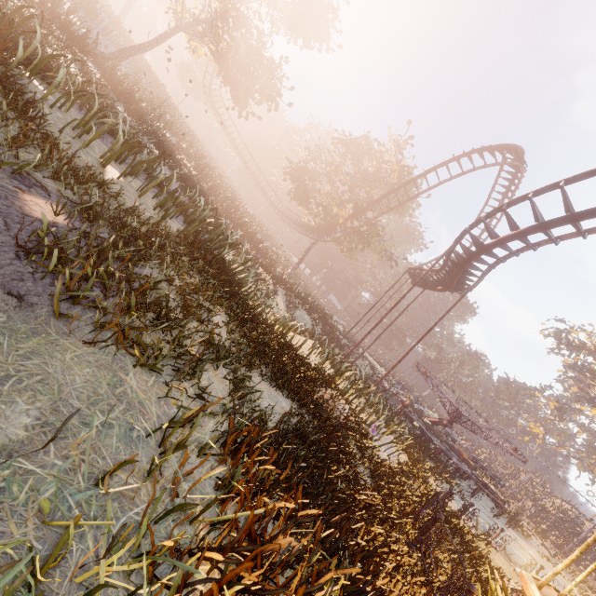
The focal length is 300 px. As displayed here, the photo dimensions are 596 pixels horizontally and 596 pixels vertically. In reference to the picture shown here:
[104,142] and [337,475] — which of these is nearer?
[337,475]

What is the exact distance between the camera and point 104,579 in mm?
1365

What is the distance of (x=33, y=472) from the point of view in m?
1.50

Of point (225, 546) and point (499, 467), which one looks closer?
point (225, 546)

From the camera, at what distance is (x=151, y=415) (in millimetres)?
2473

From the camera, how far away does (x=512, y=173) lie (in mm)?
28312

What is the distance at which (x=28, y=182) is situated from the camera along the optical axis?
388 cm

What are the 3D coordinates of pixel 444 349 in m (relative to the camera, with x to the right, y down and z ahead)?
(37.96, 13.38, 77.12)

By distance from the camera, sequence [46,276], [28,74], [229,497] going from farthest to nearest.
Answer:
[28,74]
[46,276]
[229,497]

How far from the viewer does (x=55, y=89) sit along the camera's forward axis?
308 inches

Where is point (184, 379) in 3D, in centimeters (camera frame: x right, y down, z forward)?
(-129, 93, 341)

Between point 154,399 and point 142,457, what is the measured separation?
638mm

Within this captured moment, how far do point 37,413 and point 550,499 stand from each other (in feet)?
197

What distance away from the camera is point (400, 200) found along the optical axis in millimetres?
33438

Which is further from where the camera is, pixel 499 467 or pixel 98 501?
pixel 499 467

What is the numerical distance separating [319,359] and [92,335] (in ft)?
38.2

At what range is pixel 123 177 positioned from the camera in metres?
7.57

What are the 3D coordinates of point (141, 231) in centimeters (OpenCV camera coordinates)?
(-283, -120, 538)

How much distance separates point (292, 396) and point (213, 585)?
628cm

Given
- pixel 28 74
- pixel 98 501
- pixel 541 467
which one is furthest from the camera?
pixel 541 467

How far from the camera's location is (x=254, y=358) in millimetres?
7234

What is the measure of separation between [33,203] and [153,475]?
11.8ft

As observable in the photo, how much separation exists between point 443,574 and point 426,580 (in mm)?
1086
